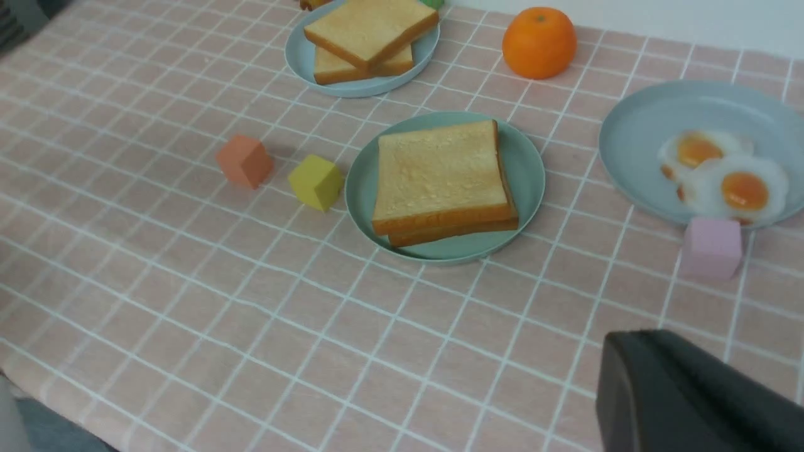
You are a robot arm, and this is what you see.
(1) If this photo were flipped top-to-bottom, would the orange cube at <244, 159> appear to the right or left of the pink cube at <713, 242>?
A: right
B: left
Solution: B
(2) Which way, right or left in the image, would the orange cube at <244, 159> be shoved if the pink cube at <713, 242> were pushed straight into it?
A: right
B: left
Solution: B
